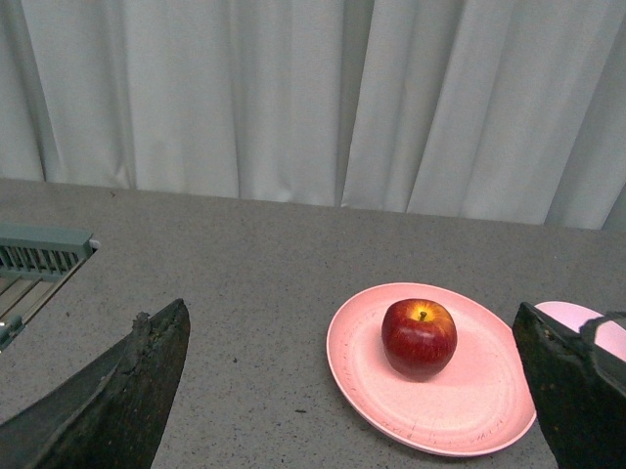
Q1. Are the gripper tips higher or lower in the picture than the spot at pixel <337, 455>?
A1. The gripper tips are higher in the picture.

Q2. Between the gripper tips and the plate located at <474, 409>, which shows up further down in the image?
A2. In the image, the plate located at <474, 409> appears further down.

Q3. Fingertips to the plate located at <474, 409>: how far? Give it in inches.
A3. 14.5 inches away.

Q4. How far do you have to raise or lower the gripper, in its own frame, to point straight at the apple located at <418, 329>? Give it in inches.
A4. Move 8.1 inches down.

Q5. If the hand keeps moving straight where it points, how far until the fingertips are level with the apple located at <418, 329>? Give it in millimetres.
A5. 213 millimetres from the fingertips.

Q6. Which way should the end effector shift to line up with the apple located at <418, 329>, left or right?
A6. The answer is right.

